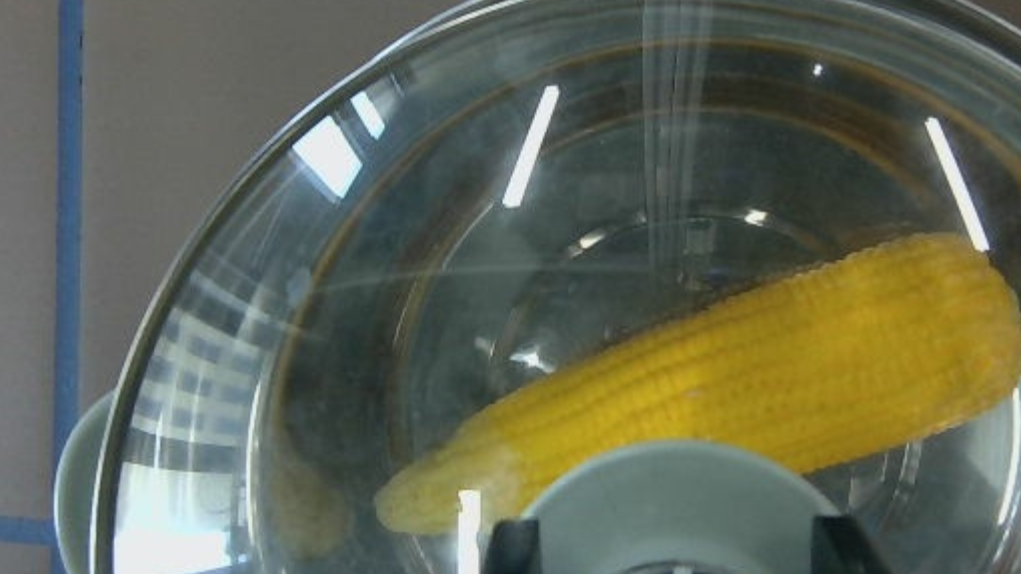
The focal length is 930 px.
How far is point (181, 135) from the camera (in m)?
0.346
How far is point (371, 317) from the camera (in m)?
0.249
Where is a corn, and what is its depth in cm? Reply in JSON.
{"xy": [855, 357], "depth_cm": 22.8}
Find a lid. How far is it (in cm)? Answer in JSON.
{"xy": [647, 129], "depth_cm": 25.5}
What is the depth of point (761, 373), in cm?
23.2
